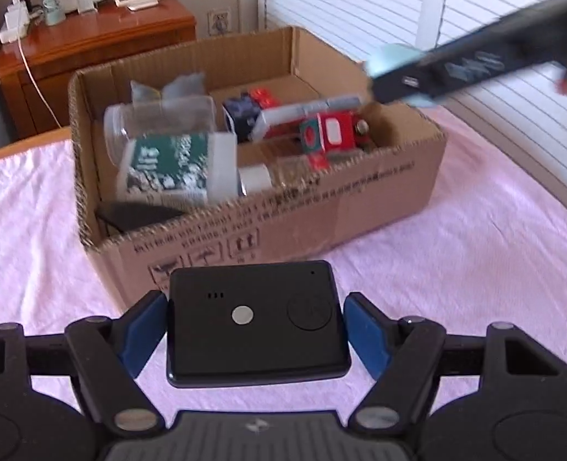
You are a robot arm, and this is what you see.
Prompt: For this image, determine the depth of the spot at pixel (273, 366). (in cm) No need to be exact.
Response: 13 cm

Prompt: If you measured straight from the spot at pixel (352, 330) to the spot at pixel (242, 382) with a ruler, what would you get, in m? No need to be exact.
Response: 0.04 m

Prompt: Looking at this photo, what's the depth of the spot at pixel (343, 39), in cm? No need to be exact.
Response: 93 cm

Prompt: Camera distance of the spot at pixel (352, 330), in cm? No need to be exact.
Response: 14 cm

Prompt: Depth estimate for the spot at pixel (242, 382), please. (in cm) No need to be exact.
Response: 13 cm

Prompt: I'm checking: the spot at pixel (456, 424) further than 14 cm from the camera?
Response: no

